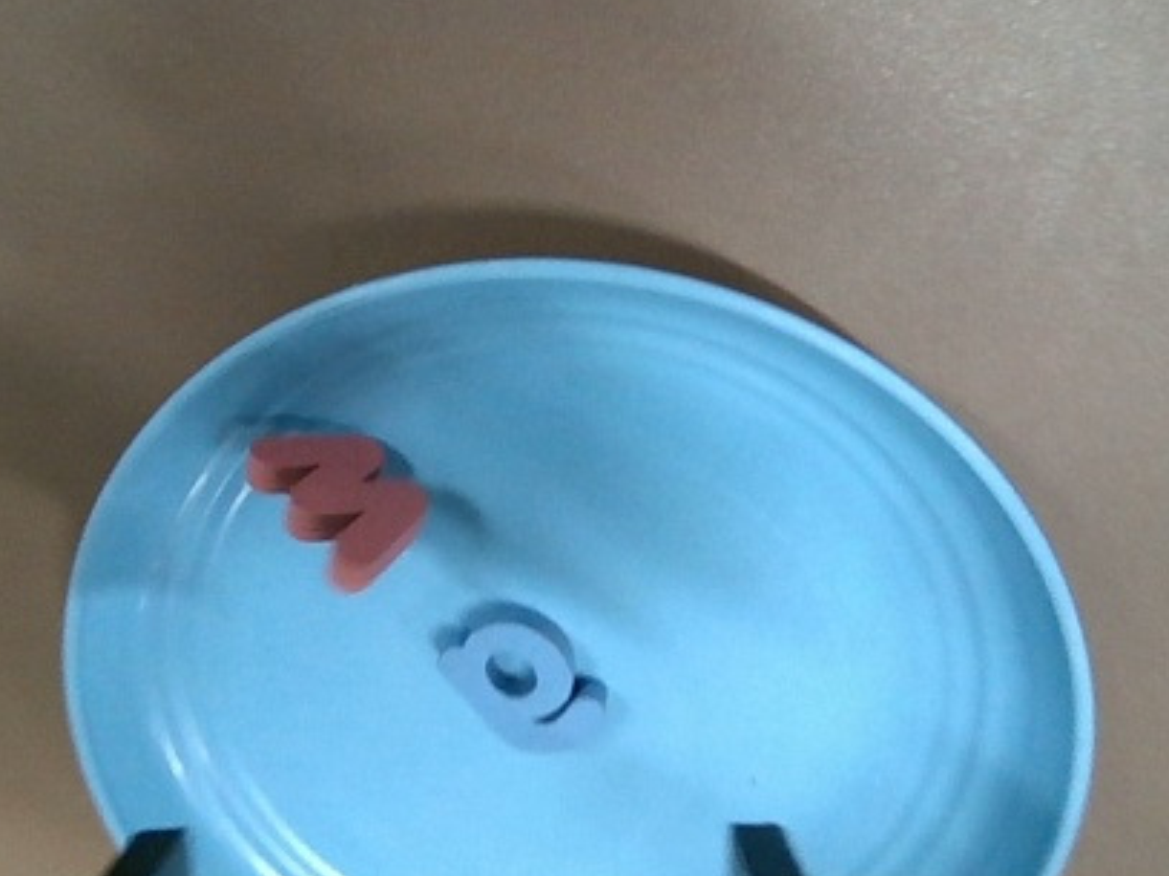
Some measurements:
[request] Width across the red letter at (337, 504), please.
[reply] 1.3 in.
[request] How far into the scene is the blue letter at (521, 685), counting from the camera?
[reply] 8.8 in.
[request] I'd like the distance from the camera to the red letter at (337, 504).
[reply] 8.1 in.
